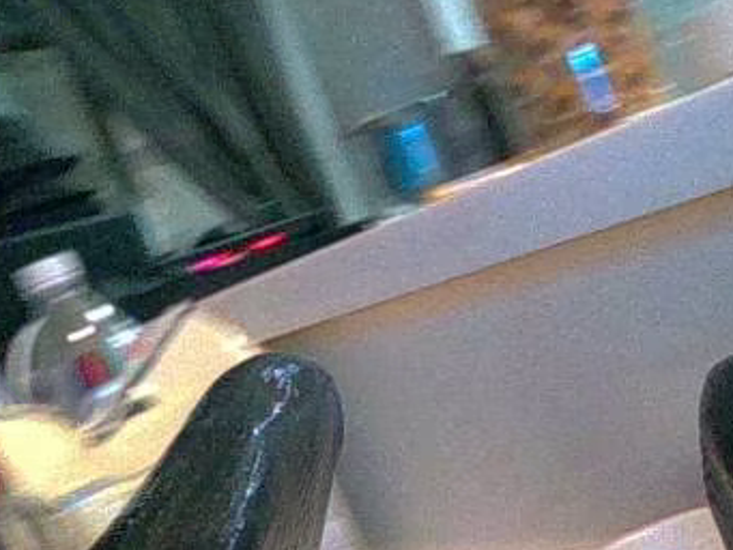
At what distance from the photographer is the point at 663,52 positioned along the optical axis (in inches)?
19.02

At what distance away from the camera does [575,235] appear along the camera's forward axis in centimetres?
36.0

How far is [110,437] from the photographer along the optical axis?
1.580 feet

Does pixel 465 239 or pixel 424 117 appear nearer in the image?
pixel 465 239

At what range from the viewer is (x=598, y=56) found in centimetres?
49.5

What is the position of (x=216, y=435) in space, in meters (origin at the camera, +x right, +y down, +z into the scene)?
(-0.013, 0.014, 0.078)

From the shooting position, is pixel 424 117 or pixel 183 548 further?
pixel 424 117

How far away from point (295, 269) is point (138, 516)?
40.9cm

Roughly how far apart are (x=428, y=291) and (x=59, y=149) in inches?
27.20

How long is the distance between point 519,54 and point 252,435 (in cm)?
47.3

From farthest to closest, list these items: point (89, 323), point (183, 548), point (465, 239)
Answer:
point (89, 323) → point (465, 239) → point (183, 548)

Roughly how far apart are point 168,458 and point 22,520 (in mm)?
392

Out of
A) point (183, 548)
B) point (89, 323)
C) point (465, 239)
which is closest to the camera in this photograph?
point (183, 548)

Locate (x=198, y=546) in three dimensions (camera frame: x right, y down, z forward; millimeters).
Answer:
(-12, 20, 65)

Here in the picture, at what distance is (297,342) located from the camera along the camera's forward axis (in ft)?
1.694

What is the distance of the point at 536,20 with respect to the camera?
1.656 feet

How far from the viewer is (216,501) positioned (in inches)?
2.71

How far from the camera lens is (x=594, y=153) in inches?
13.52

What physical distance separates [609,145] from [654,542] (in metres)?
0.172

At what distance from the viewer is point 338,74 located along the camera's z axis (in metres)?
0.571

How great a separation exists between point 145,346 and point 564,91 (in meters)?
0.285

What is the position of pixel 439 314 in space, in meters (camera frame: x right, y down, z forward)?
(0.038, 0.021, 0.450)
